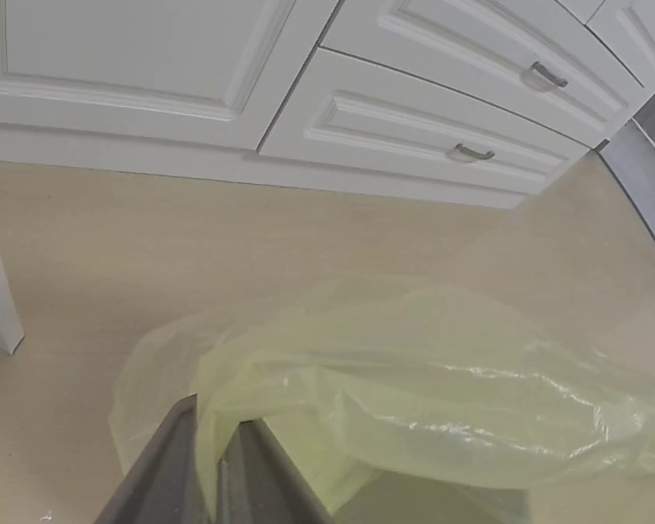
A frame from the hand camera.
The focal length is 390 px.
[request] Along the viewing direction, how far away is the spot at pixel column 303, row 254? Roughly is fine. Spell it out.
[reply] sixty centimetres
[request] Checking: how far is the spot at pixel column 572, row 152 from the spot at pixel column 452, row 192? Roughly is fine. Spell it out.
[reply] thirty-two centimetres
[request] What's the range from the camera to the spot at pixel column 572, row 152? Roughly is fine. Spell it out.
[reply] eighty-five centimetres
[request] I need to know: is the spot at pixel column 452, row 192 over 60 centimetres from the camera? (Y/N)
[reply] Y
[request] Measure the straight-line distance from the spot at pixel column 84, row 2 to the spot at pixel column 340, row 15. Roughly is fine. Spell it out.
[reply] twenty-six centimetres
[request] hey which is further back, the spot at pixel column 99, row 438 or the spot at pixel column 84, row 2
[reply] the spot at pixel column 99, row 438
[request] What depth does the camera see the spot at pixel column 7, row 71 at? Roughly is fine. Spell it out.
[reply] twenty-eight centimetres
